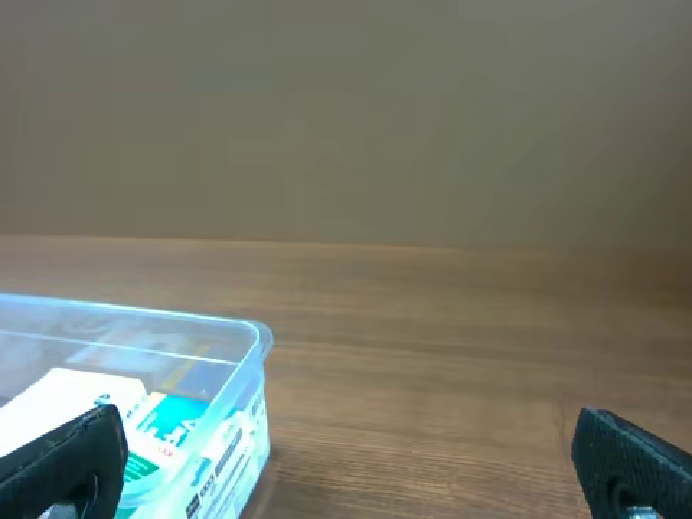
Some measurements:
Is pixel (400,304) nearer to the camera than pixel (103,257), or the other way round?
Pixel (400,304).
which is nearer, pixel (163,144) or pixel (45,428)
Pixel (45,428).
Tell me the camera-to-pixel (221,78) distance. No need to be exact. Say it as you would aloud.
Fifty-eight centimetres.
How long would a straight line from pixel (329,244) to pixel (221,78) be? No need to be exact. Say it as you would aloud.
Twenty-five centimetres.
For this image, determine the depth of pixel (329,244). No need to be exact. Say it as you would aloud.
Sixty-six centimetres.
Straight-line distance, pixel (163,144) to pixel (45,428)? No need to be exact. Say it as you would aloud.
Forty-two centimetres.
